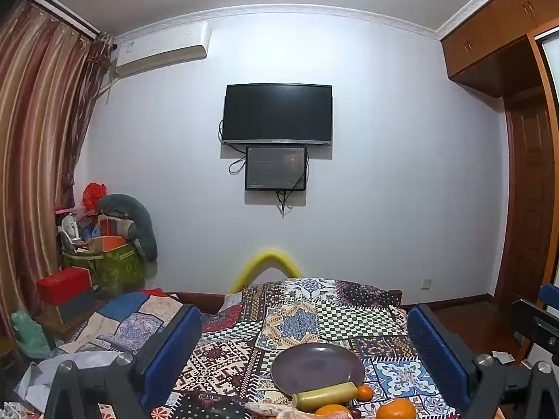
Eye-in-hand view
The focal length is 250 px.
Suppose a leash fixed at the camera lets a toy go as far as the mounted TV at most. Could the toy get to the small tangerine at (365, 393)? yes
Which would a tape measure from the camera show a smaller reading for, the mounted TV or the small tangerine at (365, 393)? the small tangerine
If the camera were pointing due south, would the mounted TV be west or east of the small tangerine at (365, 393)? east
